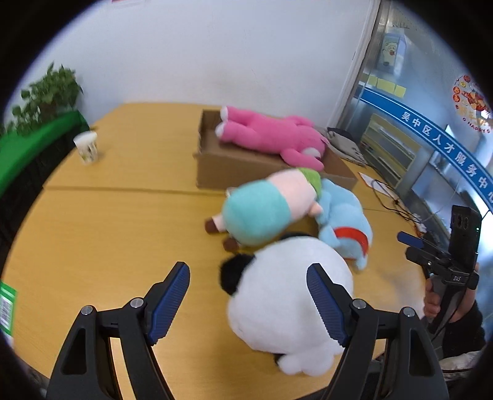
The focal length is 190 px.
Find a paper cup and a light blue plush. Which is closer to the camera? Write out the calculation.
Paper cup: pixel (89, 154), depth ~ 33.5 cm
Light blue plush: pixel (255, 211), depth ~ 27.1 cm
Compare the depths: 27.1 < 33.5
Answer: light blue plush
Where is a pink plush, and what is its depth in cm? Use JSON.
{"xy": [291, 138], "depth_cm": 54.7}
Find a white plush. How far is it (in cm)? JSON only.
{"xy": [273, 313], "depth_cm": 16.6}
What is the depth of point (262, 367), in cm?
18.5
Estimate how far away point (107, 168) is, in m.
0.360
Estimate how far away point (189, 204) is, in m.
0.354
